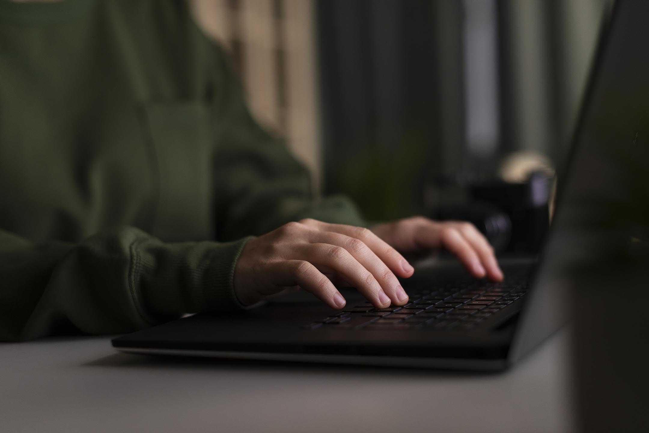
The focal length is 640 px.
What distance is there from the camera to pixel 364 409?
34 cm

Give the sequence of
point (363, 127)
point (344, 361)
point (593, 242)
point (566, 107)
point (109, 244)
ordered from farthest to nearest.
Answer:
1. point (363, 127)
2. point (566, 107)
3. point (109, 244)
4. point (344, 361)
5. point (593, 242)

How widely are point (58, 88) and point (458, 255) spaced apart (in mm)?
657

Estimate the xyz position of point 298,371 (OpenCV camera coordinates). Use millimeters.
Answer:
(-17, 103, 424)

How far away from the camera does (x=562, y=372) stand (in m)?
0.33

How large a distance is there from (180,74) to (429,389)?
3.09ft

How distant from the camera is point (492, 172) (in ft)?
10.8

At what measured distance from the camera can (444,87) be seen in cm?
352

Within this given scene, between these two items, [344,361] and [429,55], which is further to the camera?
[429,55]

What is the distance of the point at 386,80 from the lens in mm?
3740

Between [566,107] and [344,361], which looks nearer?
[344,361]

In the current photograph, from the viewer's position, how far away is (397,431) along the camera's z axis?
31cm

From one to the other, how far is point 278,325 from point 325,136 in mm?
3570

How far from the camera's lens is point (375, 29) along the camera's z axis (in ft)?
12.4

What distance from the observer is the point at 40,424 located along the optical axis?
355mm

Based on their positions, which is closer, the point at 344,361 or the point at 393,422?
the point at 393,422

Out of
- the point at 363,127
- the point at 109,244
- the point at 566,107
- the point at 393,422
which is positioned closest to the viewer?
the point at 393,422

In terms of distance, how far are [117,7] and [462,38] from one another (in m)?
2.67

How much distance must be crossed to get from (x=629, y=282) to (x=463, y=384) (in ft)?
0.53

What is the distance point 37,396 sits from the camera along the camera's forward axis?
0.41m

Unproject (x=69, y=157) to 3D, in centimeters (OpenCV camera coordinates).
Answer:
(-38, -9, 95)

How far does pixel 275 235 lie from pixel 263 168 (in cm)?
66

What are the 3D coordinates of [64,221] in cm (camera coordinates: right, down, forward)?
(-37, 1, 91)
